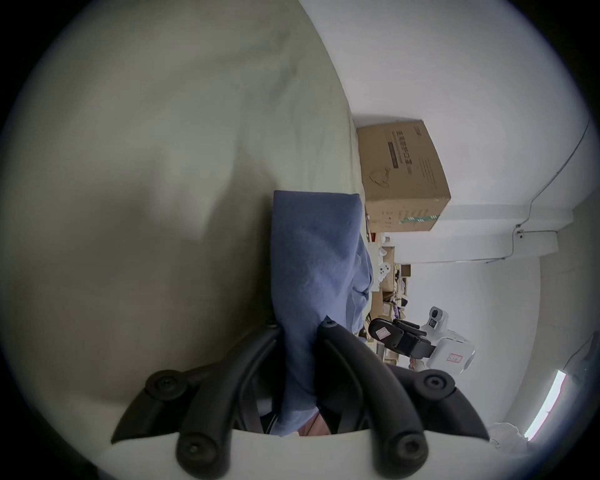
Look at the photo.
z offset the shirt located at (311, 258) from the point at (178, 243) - 0.029m
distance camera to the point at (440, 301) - 2.455m
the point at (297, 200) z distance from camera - 0.107m
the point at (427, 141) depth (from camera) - 0.806m
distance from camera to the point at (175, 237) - 0.063m
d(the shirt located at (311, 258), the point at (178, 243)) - 0.065m
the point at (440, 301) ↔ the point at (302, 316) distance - 3.639m
